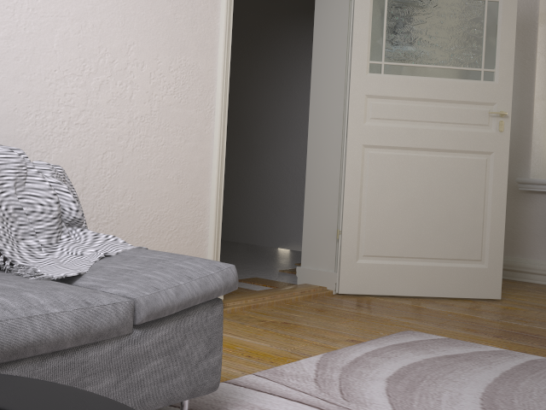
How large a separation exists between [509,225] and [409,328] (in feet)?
7.97

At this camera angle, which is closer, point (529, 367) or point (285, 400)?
point (285, 400)

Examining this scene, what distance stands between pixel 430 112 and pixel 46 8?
2.64 m

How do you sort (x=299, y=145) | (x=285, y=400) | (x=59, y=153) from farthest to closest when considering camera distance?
(x=299, y=145) → (x=59, y=153) → (x=285, y=400)

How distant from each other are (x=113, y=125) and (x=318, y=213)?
1.92 meters

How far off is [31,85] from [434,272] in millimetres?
2893

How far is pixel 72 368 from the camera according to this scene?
1.90m

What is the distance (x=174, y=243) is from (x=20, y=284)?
176 cm

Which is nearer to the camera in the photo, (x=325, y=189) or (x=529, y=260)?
(x=325, y=189)

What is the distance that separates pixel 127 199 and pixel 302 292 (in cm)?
158

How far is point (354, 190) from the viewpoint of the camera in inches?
189

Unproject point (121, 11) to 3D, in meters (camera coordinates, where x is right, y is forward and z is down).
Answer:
(-0.69, 3.37, -0.87)

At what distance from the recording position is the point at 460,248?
4924 millimetres

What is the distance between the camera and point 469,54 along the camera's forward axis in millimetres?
4865

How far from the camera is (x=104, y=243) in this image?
8.49ft

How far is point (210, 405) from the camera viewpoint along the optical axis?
2.52 metres

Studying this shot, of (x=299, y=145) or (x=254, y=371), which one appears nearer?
(x=254, y=371)

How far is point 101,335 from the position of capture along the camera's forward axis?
1.96 meters

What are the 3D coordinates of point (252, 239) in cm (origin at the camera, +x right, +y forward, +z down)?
(-20, 770, 35)

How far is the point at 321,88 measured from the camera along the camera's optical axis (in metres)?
4.94

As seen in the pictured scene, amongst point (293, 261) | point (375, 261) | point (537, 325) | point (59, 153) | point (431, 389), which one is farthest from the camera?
point (293, 261)

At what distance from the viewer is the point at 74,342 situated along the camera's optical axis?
1.89 metres

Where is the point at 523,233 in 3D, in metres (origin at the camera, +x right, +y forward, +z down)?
(1.96, 5.98, 0.22)
